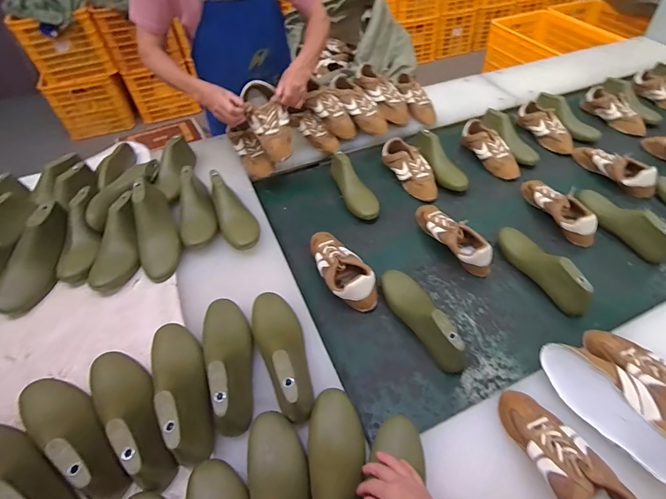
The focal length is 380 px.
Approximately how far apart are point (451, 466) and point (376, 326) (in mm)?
318

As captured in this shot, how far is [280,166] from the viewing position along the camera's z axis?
116.5 centimetres

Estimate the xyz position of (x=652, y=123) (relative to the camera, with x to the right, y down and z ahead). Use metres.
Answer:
(1.161, -0.458, 1.271)

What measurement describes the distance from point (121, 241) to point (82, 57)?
6.648 feet

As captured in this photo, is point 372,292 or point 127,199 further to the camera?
point 127,199

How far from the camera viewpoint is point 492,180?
1.104 metres

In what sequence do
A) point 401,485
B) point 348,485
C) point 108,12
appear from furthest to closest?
point 108,12 > point 348,485 > point 401,485

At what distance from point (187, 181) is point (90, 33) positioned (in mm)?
1932

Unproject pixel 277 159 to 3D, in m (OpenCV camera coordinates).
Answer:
(-0.140, -0.238, 1.026)

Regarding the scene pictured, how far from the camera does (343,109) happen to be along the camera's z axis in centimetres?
119.3

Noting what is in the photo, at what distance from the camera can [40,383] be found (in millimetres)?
703

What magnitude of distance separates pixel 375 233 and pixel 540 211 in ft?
1.503

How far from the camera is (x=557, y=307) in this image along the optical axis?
0.799 meters

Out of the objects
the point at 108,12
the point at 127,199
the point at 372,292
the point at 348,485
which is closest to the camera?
the point at 348,485

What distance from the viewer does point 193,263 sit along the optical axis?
881 millimetres

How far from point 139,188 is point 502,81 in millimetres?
1327

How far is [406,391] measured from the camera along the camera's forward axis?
0.728 meters

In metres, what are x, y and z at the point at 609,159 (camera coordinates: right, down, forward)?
(0.816, -0.266, 1.046)

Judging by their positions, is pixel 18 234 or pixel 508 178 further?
pixel 508 178

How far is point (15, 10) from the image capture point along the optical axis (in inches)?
84.11

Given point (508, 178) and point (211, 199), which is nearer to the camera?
point (211, 199)

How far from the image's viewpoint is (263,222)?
95.4 cm

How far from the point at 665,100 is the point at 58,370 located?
1.992 metres
